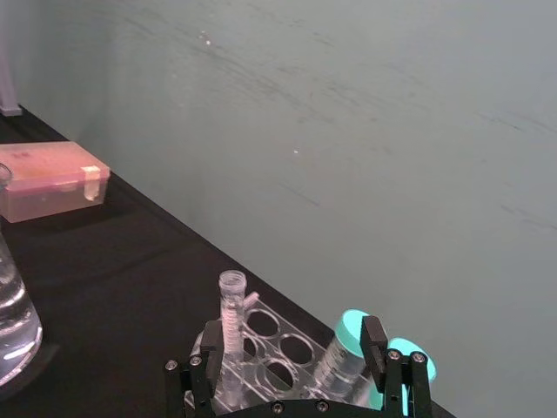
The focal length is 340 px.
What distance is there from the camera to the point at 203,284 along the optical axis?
1.307 ft

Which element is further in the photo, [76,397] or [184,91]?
[184,91]

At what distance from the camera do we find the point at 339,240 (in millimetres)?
761

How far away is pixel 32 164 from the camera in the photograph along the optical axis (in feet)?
1.262

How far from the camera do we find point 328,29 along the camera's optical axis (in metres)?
0.661

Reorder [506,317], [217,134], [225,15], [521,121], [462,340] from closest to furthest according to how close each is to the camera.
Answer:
[521,121] → [506,317] → [462,340] → [225,15] → [217,134]

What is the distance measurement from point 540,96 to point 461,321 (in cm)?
42.7

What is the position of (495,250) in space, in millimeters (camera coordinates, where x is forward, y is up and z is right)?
(610, -73, 392)

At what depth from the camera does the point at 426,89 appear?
1.972ft

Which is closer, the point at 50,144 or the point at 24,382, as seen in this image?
the point at 24,382

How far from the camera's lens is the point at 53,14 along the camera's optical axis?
1025 millimetres

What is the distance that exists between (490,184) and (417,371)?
568mm

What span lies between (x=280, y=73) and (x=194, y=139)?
0.293 meters

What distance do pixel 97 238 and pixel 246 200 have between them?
0.480 metres

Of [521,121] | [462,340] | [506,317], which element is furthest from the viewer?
[462,340]

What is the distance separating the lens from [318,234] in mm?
783

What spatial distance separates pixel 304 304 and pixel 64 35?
1055 millimetres

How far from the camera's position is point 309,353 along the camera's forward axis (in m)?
0.290

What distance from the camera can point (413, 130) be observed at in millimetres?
629

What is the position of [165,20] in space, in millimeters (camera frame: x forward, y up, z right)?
(835, 465, -274)

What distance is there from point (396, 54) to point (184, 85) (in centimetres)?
51.1

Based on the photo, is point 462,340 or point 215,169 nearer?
point 462,340

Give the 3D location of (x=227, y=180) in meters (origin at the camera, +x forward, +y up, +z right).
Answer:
(0.871, 0.073, -0.126)
